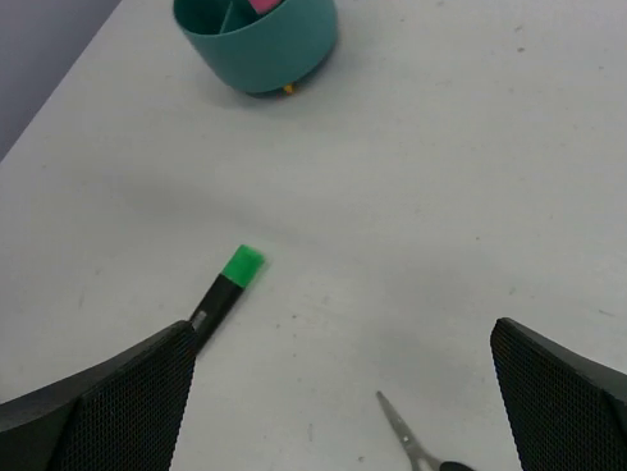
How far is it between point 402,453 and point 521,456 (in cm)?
22.8

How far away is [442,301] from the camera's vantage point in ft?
1.218

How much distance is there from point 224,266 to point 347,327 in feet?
0.444

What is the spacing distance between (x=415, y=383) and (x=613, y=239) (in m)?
0.175

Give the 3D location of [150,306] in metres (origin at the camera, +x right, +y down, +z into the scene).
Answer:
(-0.149, 0.066, 0.471)

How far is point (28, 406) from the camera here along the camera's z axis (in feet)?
0.291

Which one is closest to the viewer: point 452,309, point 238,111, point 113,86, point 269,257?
point 452,309

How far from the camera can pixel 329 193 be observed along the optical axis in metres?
0.456

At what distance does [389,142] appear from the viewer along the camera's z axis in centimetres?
45.7

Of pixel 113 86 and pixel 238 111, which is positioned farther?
pixel 113 86

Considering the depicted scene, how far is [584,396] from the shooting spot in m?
0.090

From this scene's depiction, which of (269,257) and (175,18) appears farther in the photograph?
(175,18)

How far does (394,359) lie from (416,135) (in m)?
0.203

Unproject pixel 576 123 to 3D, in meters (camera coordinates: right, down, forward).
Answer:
(0.214, -0.091, 0.398)

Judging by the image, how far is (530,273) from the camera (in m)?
0.356

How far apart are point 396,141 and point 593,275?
0.665 ft

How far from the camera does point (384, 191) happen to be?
435mm

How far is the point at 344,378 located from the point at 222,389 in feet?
0.342

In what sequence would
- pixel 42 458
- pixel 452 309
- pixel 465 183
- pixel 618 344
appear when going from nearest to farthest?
pixel 42 458 → pixel 618 344 → pixel 452 309 → pixel 465 183

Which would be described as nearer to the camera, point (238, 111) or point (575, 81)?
point (575, 81)

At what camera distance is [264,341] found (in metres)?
0.411

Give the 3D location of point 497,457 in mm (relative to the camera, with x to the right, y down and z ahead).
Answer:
(118, 143, 309)

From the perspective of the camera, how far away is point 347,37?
0.543 metres
